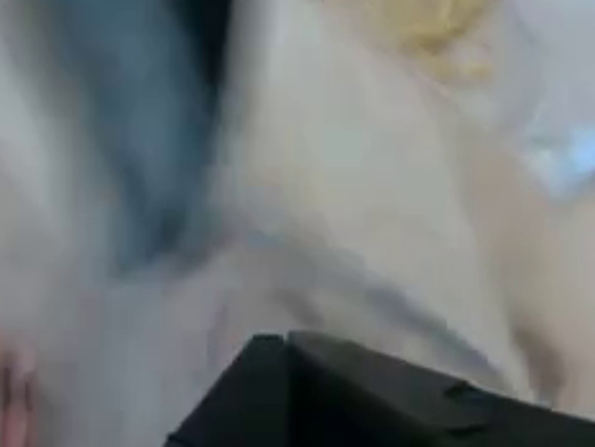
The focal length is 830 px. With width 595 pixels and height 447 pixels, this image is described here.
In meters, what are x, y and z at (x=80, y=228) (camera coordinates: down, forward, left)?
(0.002, 0.272, 0.073)

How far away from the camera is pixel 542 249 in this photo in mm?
269

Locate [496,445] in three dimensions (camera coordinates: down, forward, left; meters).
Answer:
(0.017, 0.064, -0.015)

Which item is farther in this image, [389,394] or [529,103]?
[529,103]

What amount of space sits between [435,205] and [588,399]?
0.07 m

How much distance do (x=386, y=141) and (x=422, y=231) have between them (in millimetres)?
37

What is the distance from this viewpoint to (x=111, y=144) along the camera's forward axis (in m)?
0.07

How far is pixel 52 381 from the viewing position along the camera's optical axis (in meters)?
0.24

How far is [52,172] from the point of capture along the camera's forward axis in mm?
284

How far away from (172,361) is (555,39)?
18.4cm

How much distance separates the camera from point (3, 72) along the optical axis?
0.31 metres

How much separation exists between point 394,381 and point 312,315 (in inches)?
6.86

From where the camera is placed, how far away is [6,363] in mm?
246

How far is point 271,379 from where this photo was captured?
3.51 inches

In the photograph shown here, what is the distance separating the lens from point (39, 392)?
0.24 m

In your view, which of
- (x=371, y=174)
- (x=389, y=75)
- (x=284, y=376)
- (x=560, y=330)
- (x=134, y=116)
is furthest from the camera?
(x=389, y=75)

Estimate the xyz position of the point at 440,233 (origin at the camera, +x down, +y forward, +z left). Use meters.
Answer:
(0.003, 0.272, -0.045)

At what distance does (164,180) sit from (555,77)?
0.26 metres

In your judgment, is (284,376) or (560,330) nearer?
(284,376)

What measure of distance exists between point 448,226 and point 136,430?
0.386 feet

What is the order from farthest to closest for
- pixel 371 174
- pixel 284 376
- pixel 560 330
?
pixel 371 174 > pixel 560 330 > pixel 284 376

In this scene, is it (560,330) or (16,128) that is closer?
(560,330)

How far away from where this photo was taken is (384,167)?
0.936ft
